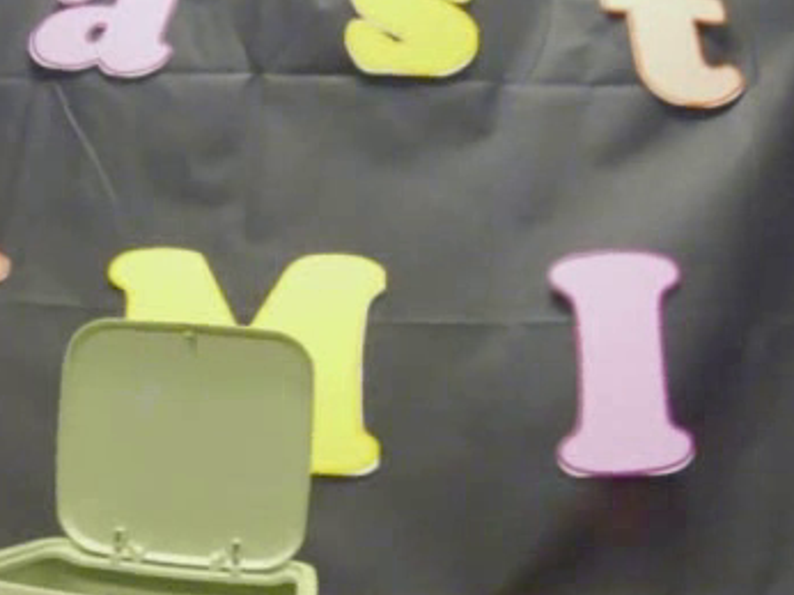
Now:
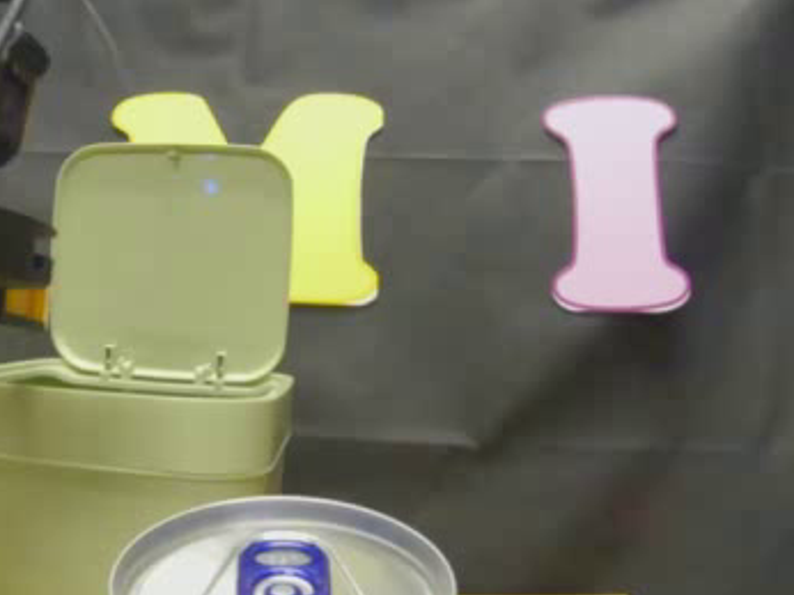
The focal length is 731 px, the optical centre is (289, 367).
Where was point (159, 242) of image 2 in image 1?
[175, 427]
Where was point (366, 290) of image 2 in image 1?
[367, 460]
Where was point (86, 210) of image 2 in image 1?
[96, 387]
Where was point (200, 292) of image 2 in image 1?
[217, 482]
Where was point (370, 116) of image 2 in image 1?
[373, 277]
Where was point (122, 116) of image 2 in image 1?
[120, 270]
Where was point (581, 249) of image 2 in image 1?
[586, 413]
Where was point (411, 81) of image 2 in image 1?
[414, 239]
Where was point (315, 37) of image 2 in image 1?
[318, 191]
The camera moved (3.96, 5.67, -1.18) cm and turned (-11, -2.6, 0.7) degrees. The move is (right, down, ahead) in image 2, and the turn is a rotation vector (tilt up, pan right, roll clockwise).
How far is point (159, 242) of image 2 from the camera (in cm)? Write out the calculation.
Match in image 1: (175, 427)
Lens distortion: too large to triangulate
Depth by eye ≈ 56.7 cm
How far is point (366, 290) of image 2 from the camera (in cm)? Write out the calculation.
Match in image 1: (367, 460)
Lens distortion: too large to triangulate
Depth by eye ≈ 87.4 cm
